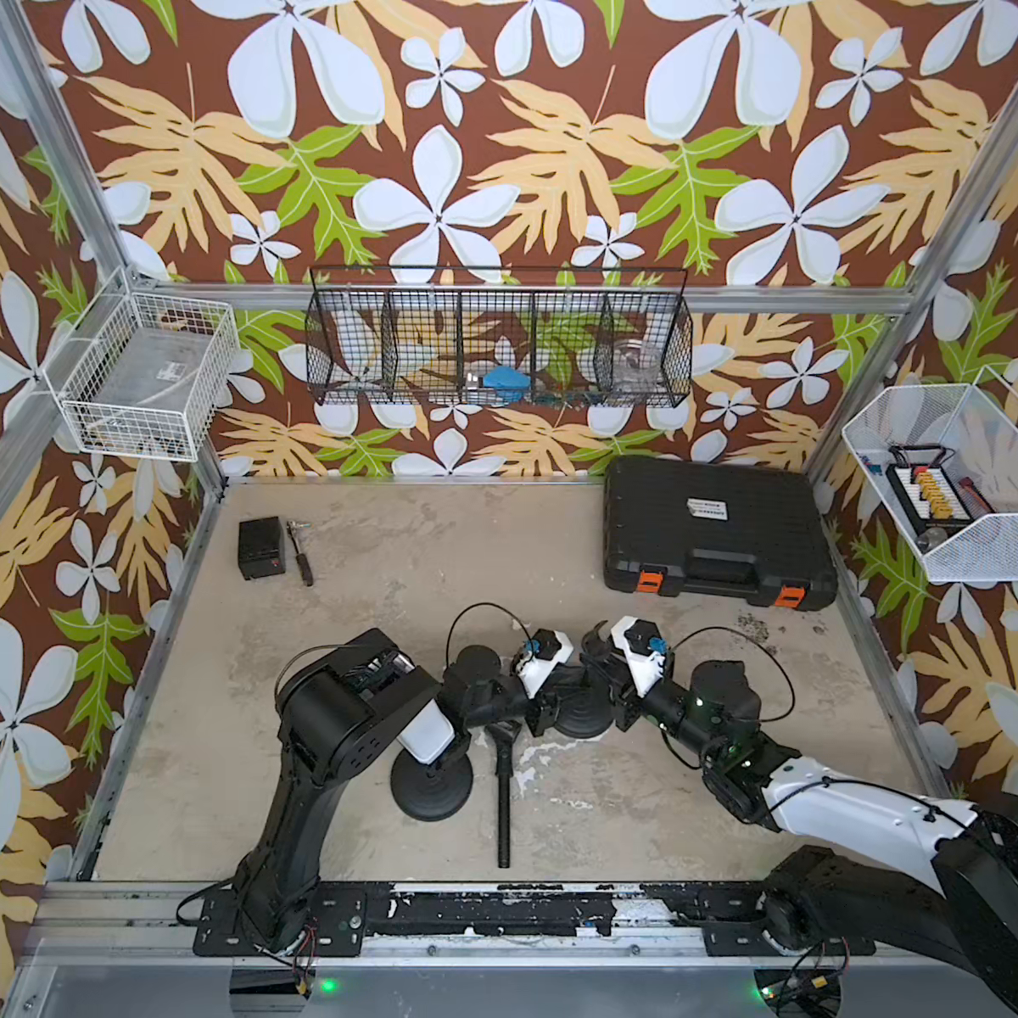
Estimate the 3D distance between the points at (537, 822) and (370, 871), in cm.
22.6
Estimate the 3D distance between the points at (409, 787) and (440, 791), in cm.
4.5
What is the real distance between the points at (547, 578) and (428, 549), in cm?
22.1
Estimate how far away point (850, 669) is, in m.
0.980
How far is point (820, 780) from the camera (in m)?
0.577
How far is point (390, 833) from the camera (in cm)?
82.9
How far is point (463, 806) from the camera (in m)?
0.847
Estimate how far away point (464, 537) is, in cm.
114.8
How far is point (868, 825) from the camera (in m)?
0.522
